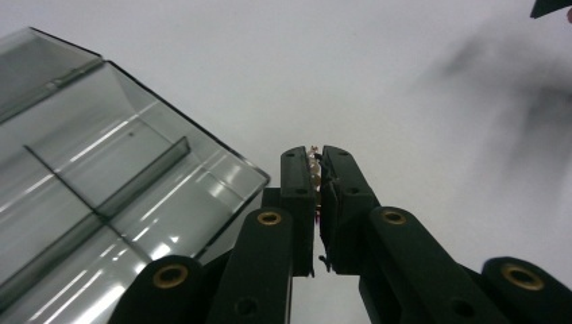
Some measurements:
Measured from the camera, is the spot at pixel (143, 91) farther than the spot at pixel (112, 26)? no
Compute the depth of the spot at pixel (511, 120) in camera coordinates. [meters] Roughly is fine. I'd estimate 0.24 m.
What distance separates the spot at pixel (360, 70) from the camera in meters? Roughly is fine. The depth is 0.25 m.
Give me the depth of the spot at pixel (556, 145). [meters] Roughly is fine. Roughly 0.23 m.
